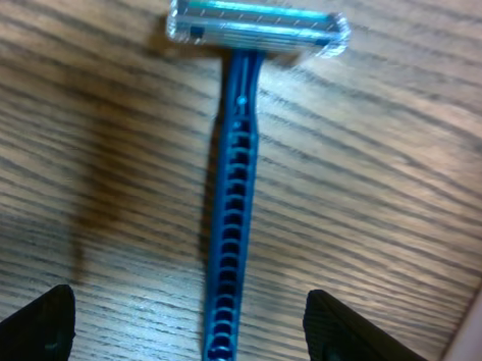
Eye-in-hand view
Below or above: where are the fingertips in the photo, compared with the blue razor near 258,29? Below.
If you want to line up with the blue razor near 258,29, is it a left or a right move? Right.
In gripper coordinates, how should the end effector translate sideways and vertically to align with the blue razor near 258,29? 1.7 cm right and 7.1 cm up.
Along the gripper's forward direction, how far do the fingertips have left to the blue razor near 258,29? 2.0 cm.
